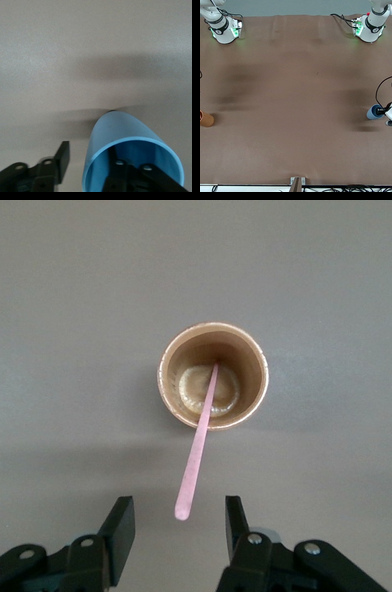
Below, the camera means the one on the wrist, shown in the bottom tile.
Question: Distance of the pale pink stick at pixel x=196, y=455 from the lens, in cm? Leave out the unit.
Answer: 19.2

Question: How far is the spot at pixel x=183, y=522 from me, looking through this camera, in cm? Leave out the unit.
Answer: 34.9

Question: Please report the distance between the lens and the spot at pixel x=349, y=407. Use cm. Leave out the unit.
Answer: 35.0

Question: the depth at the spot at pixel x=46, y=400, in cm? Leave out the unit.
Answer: 36.1

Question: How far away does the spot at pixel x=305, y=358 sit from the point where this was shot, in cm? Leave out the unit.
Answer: 35.4

